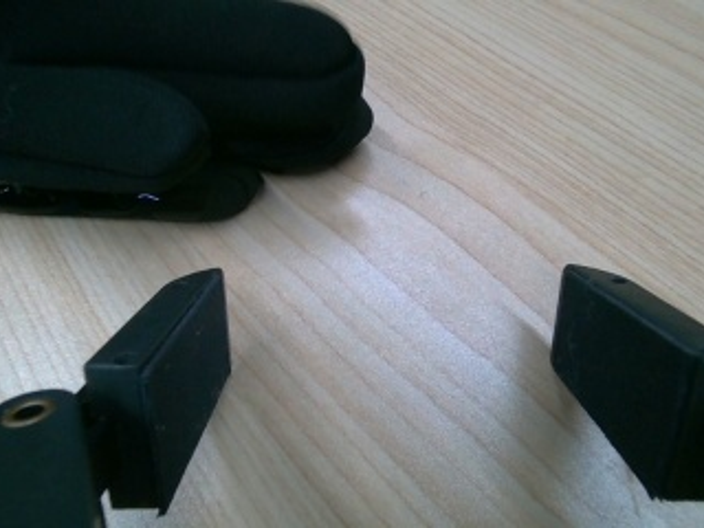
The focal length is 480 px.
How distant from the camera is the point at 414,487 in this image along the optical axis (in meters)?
0.092

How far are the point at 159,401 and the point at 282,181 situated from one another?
0.078m

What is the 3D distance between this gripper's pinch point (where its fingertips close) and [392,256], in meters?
0.010

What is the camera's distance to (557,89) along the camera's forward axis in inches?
5.80

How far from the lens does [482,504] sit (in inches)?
3.57

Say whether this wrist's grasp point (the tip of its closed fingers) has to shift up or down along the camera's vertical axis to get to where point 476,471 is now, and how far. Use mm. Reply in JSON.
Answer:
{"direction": "down", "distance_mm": 34}

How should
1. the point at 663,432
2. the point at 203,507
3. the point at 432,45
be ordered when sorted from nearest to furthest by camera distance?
the point at 663,432 → the point at 203,507 → the point at 432,45

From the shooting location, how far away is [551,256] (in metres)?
0.118

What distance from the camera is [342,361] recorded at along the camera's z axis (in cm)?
10.4

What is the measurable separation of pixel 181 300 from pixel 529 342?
2.93 inches

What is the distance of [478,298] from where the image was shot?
11.2 cm

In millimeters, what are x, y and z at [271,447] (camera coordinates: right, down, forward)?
(-16, 37, 96)

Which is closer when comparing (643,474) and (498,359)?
(643,474)

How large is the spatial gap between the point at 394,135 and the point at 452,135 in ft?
0.054

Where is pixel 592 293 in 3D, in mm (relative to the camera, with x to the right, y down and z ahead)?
(40, 5, 79)

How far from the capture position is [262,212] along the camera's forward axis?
0.406ft

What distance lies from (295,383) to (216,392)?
0.019 meters

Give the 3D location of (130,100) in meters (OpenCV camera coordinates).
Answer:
(-0.050, -0.037, 0.106)

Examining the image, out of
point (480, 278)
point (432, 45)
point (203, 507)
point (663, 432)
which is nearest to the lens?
point (663, 432)

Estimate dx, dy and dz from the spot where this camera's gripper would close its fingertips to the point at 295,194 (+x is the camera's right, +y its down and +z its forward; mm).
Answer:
(-23, -25, 14)

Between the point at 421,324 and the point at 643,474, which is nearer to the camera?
the point at 643,474

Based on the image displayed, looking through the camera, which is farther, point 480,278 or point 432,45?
point 432,45

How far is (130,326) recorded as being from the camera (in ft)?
0.225

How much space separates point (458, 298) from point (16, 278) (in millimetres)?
105

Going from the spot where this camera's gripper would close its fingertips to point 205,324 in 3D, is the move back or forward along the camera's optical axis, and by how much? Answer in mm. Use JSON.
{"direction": "back", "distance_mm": 34}

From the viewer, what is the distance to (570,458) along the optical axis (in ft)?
0.311

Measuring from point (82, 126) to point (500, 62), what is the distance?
0.402 feet
